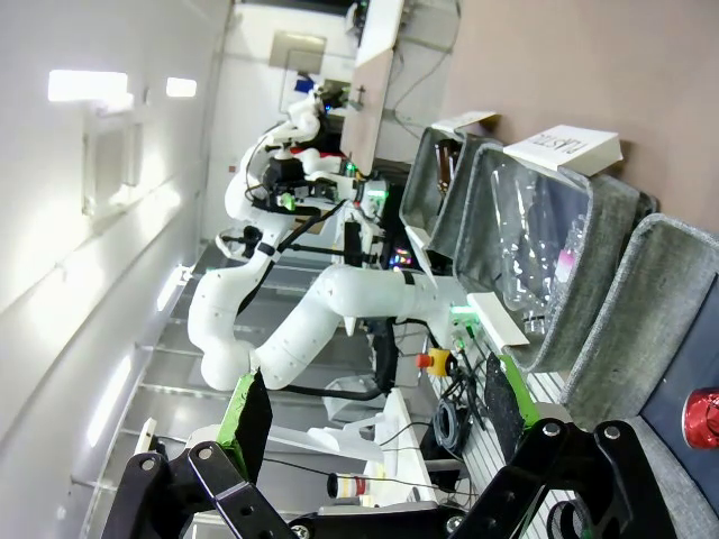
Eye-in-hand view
lens-to-surface at (x=74, y=344) distance (feet): 8.4
the surface at (x=617, y=215) depth from viewpoint (feet): 1.1
true distance the surface at (x=61, y=500) to the surface at (x=74, y=344) (feet): 4.0
farther one between the surface at (x=190, y=421) and the surface at (x=401, y=448): surface at (x=190, y=421)
camera range to the surface at (x=319, y=52) (feet): 16.9
the surface at (x=499, y=83) depth (from camera) (feet): 2.3
depth at the surface at (x=61, y=500) (feet): 6.9
